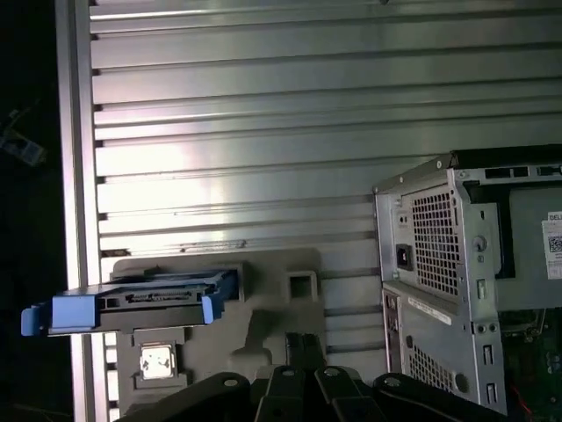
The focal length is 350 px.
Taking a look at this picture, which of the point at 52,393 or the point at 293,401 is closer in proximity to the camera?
the point at 293,401

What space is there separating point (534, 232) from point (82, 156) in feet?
1.365

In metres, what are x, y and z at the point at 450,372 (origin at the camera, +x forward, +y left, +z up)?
(0.232, -0.114, -0.106)

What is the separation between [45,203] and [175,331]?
43.94 inches

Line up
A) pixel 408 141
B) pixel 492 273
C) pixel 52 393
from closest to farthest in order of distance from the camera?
1. pixel 492 273
2. pixel 408 141
3. pixel 52 393

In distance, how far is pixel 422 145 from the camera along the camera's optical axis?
1.259ft

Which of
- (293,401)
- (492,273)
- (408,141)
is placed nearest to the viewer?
(293,401)

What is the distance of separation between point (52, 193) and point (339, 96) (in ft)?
3.892

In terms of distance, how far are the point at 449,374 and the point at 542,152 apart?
155 millimetres

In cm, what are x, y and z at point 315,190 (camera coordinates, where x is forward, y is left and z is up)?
(37.9, -3.8, 2.8)

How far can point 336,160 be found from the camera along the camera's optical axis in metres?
0.381

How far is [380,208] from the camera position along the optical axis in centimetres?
36.8

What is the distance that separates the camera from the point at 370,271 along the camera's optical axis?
0.376 metres

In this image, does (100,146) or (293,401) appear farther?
(100,146)

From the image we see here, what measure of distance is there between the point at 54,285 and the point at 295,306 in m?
1.150

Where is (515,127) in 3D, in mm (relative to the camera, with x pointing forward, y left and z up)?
(387, -265, 100)

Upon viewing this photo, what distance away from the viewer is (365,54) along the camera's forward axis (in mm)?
387

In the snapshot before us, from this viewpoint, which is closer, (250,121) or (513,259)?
(513,259)

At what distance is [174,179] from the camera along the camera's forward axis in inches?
14.85

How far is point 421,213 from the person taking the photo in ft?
0.960

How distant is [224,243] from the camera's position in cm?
37.6

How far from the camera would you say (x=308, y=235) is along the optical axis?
377 millimetres

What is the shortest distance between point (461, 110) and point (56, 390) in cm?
144.2
